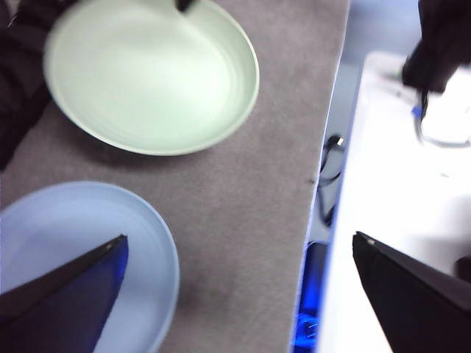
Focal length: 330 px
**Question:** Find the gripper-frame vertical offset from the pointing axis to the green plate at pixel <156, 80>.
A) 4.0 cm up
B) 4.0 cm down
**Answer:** A) 4.0 cm up

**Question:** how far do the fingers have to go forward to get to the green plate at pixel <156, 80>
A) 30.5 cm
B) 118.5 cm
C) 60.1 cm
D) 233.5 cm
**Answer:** A) 30.5 cm

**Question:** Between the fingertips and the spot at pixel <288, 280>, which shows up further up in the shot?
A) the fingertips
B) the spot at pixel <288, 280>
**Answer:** A) the fingertips

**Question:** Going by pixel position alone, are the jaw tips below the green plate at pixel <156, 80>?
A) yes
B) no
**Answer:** A) yes

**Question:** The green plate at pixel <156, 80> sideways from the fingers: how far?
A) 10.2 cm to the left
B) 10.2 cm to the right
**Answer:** A) 10.2 cm to the left

